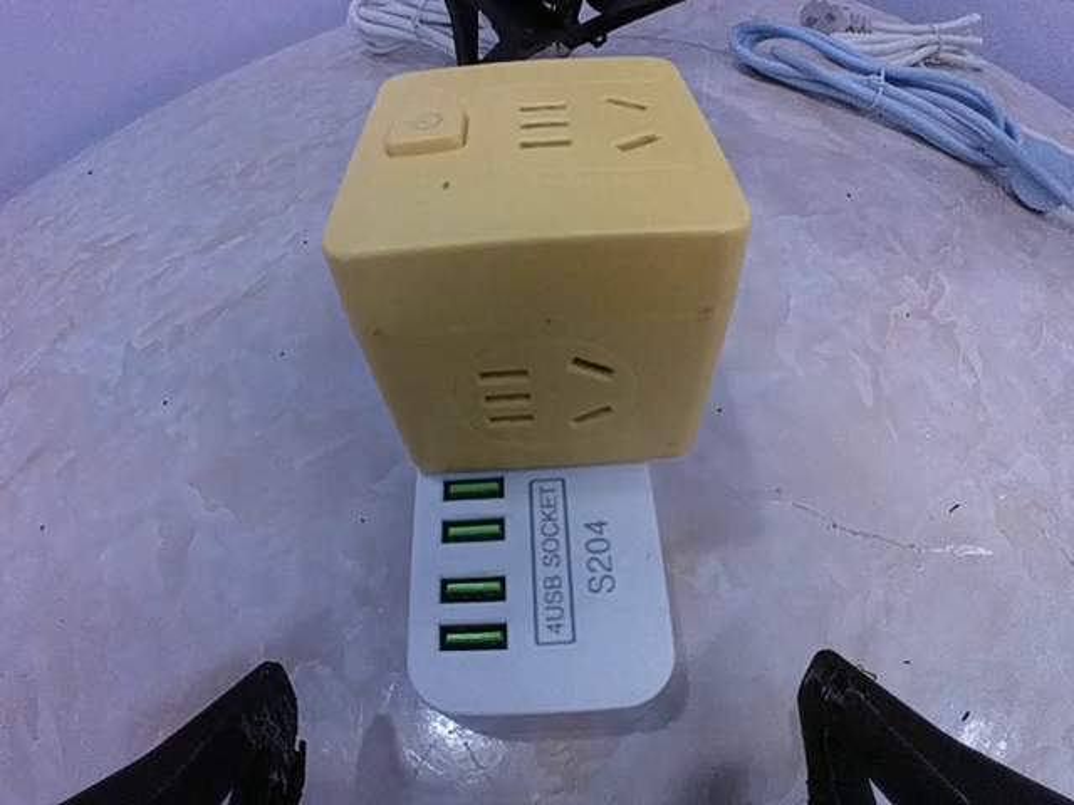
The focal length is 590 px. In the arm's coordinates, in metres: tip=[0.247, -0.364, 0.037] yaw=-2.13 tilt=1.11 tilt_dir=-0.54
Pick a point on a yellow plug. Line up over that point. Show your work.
Yellow plug: pixel (534, 238)
Spot straight below the gripper: (546, 696)
Error right in the picture ≈ 0.003 m
Error up in the picture ≈ 0.042 m
Picture right, in the arm's axes = (cos(yaw), sin(yaw)) = (cos(-2.13), sin(-2.13)) = (-0.531, -0.848)
Picture up, in the arm's axes = (-sin(yaw), cos(yaw)) = (0.848, -0.531)
Move = error right * picture right + error up * picture up = 0.003 * (-0.531, -0.848) + 0.042 * (0.848, -0.531) = (0.034, -0.025) m
Target = tip + move = (0.247, -0.364) + (0.034, -0.025) = (0.281, -0.389) m
Length of the move = sqrt(0.034^2 + (-0.025)^2) = 0.042 m
Already lined up (within 0.02 m)? 0.042 >= 0.02, so no
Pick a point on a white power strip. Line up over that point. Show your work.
White power strip: pixel (542, 616)
Spot straight below the gripper: (546, 696)
Error right in the picture ≈ 0.000 m
Error up in the picture ≈ 0.015 m
Picture right, in the arm's axes = (cos(yaw), sin(yaw)) = (cos(-2.13), sin(-2.13)) = (-0.531, -0.848)
Picture up, in the arm's axes = (-sin(yaw), cos(yaw)) = (0.848, -0.531)
Move = error right * picture right + error up * picture up = 0.000 * (-0.531, -0.848) + 0.015 * (0.848, -0.531) = (0.013, -0.008) m
Target = tip + move = (0.247, -0.364) + (0.013, -0.008) = (0.260, -0.372) m
Length of the move = sqrt(0.013^2 + (-0.008)^2) = 0.015 m
Already lined up (within 0.02 m)? 0.015 < 0.02, so yes
